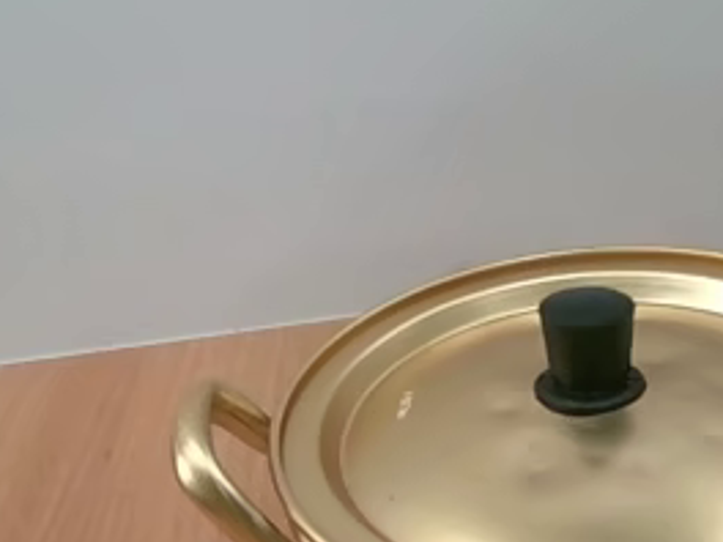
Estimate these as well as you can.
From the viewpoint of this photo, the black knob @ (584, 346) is 25.9 cm away.
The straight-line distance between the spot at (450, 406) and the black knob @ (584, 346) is 4.2 cm.
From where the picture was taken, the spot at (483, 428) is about 26.8 cm away.
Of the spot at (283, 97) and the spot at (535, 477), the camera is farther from the spot at (283, 97).
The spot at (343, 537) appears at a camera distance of 24.0 cm.
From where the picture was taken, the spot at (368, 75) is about 45.5 cm away.
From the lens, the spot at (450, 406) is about 28.2 cm away.
